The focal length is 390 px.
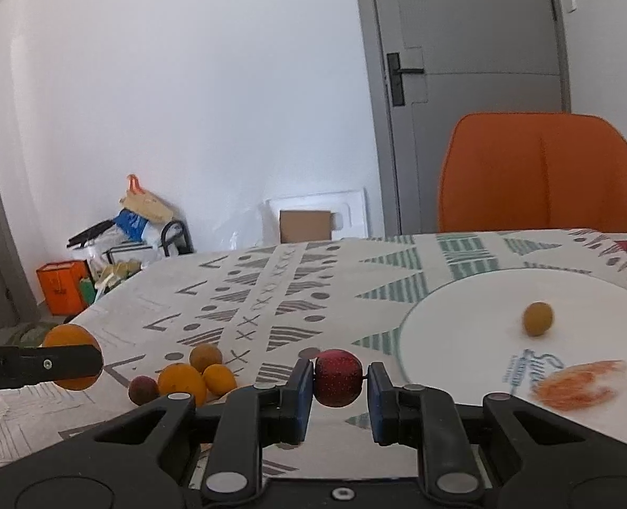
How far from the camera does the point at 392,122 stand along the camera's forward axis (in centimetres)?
158.3

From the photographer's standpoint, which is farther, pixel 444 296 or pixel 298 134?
pixel 298 134

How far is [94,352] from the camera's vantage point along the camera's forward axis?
181 mm

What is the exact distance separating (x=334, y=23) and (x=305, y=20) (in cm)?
12.8

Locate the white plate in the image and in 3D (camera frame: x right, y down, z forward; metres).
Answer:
(464, 327), at (0.115, 0.055, 0.282)

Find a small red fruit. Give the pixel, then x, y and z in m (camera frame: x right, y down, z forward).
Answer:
(338, 376), at (0.008, 0.040, 0.125)

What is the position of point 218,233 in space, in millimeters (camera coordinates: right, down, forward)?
(-451, -102, 1830)

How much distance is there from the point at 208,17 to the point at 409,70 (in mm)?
958

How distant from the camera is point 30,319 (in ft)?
7.423

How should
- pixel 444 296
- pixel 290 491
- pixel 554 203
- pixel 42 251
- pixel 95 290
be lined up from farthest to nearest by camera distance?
1. pixel 42 251
2. pixel 95 290
3. pixel 554 203
4. pixel 444 296
5. pixel 290 491

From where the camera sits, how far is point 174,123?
70.20 inches

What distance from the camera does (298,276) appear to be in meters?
0.460

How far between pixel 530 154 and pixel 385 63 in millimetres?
1018

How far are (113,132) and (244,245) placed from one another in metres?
1.010

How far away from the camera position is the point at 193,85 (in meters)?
1.698

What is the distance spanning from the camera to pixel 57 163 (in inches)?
78.83

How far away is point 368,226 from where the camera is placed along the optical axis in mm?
1754

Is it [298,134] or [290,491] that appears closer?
[290,491]

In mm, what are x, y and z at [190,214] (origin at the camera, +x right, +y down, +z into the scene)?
(-630, -208, 1944)
